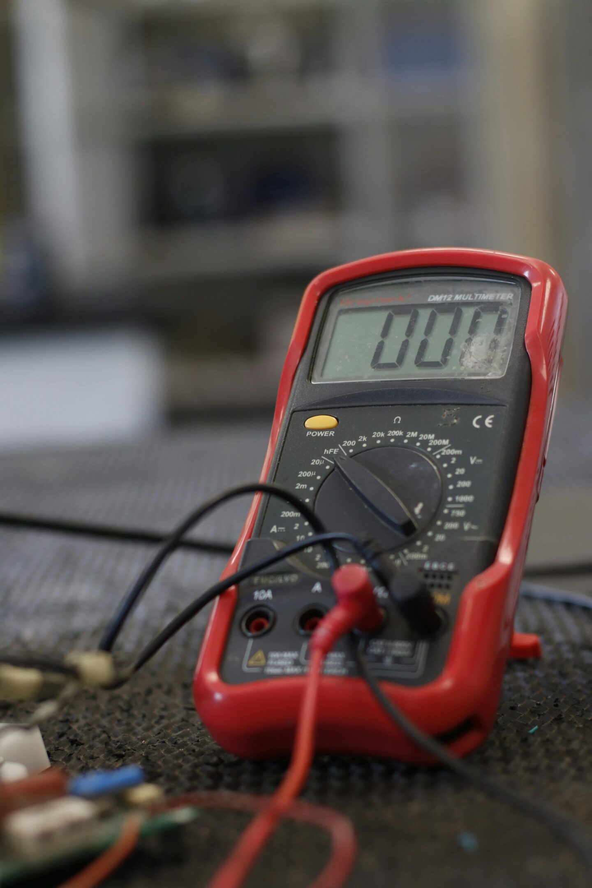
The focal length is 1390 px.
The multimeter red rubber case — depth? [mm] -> The multimeter red rubber case sits about 432 millimetres away.
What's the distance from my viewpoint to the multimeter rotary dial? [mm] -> 470 millimetres, roughly.
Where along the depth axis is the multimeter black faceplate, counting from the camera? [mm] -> It's about 474 millimetres away.
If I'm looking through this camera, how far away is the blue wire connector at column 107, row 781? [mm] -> Its depth is about 380 millimetres.
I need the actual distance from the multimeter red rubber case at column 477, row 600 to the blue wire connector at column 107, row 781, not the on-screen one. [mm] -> ~128 millimetres
